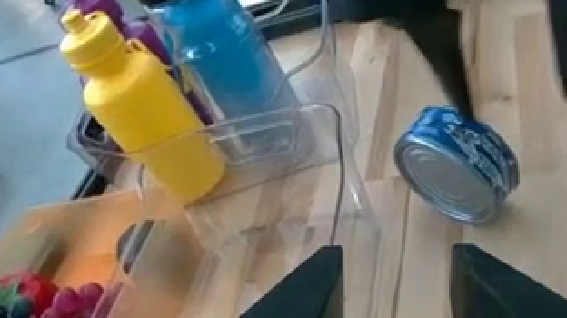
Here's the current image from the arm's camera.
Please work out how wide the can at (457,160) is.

I'd estimate 7.5 centimeters.

